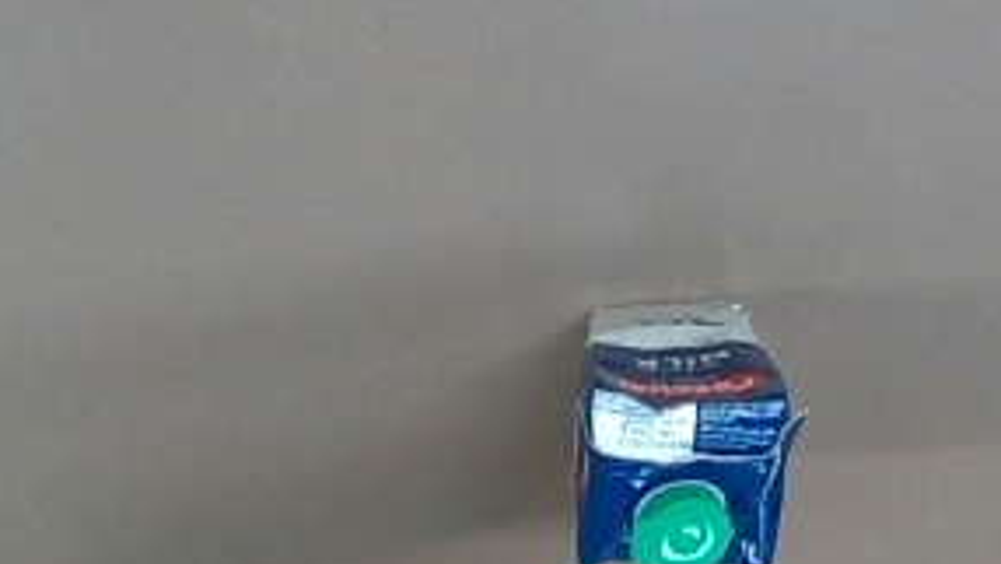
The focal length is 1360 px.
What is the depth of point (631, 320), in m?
0.605
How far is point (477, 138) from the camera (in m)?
0.639
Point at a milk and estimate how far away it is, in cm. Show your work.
Pixel: (684, 464)
Endpoints: (579, 439), (796, 439)
Apparent size = 796 - 579 = 217 px
Actual size ≈ 7.3 cm
Distance from the camera = focal length * actual size / apparent size = 1360 * 7.3 / 217 = 45.8 cm
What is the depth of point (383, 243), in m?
0.648
